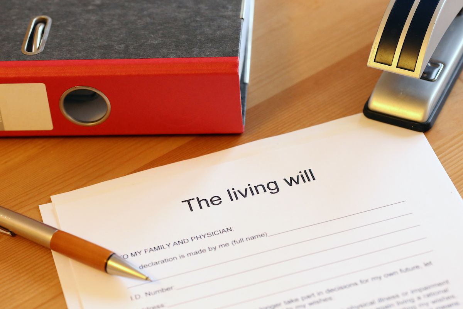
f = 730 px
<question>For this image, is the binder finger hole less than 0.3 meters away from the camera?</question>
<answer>no</answer>
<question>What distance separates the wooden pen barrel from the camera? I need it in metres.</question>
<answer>0.369 meters</answer>
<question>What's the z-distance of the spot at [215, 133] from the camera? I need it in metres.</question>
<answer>0.422 meters</answer>
